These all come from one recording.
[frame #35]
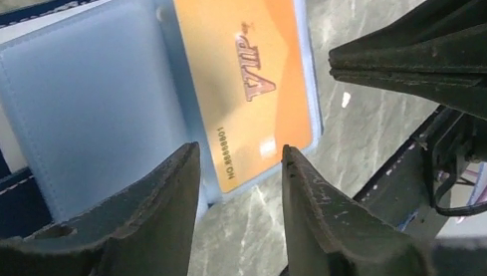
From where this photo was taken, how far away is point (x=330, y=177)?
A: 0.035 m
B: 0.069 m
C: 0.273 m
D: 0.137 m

C

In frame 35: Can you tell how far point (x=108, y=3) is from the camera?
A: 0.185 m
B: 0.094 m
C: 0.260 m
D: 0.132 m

D

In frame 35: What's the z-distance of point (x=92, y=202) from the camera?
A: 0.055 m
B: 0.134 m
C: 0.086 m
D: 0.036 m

B

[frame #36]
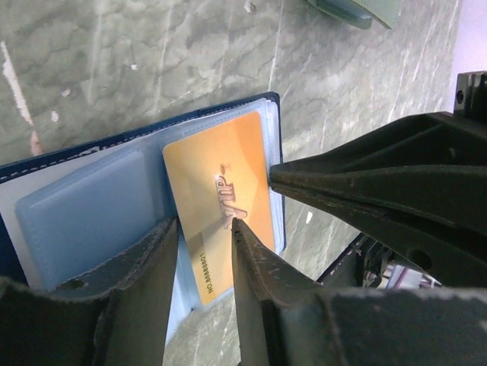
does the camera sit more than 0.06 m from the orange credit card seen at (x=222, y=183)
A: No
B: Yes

B

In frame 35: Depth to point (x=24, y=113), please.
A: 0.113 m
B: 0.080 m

A

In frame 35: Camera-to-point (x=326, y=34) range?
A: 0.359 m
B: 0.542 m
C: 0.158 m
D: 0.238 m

D

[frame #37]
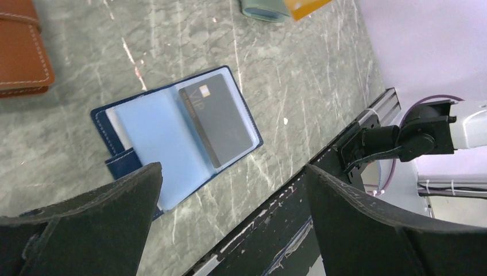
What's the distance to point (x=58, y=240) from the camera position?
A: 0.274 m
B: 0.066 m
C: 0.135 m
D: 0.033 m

B

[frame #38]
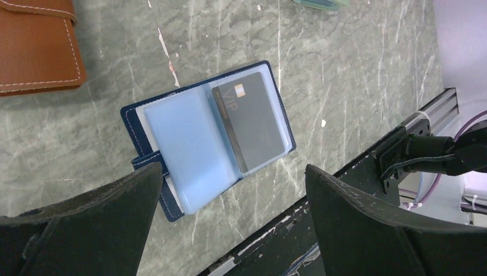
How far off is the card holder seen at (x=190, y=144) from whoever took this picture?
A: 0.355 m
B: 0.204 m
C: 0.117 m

B

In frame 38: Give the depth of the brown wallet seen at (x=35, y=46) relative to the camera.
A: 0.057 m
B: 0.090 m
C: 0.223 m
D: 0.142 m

D

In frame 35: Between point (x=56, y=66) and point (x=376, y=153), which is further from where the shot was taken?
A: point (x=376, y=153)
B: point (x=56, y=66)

A

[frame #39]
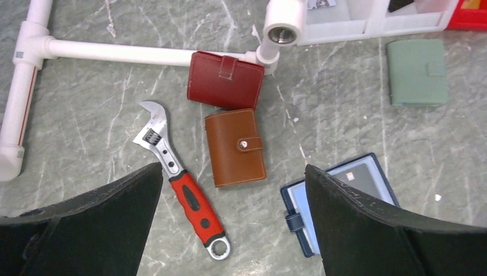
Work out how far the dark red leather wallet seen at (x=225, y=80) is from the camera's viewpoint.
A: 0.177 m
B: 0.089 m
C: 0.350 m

C

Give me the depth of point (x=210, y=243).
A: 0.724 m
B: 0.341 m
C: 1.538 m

B

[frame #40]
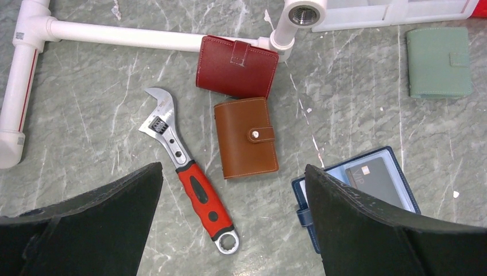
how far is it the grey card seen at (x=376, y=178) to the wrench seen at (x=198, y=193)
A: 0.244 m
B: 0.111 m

A

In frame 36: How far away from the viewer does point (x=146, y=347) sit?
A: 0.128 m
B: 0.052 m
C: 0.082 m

C

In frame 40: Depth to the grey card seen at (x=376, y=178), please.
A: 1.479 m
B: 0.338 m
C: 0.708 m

B

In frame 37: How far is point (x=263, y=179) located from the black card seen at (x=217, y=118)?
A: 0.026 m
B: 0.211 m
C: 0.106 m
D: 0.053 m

C

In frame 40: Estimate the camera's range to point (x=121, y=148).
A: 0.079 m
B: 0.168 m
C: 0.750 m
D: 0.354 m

D

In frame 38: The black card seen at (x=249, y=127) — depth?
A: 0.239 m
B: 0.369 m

A

